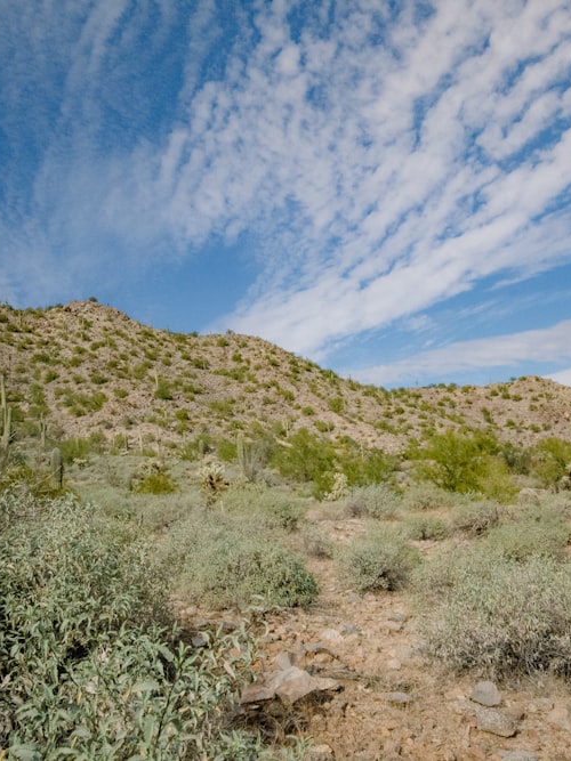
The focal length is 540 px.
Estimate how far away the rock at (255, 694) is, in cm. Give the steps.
Edges: (239, 696), (275, 694)
Actual size ≈ 28.1 cm
Apparent size = √((275 − 239)² + (696 − 694)²) = 36 px
Distance from the camera = focal length × actual size / apparent size = 540 × 28.1 / 36 = 421.5 cm
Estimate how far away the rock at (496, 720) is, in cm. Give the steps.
Edges: (475, 714), (518, 729)
Actual size ≈ 34.8 cm
Apparent size = √((518 − 475)² + (729 − 714)²) = 46 px
Distance from the camera = focal length × actual size / apparent size = 540 × 34.8 / 46 = 408.5 cm
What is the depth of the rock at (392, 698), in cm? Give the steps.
Edges: (375, 696), (413, 700)
Actual size ≈ 31.8 cm
Apparent size = √((413 − 375)² + (700 − 696)²) = 38 px
Distance from the camera = focal length × actual size / apparent size = 540 × 31.8 / 38 = 451.9 cm
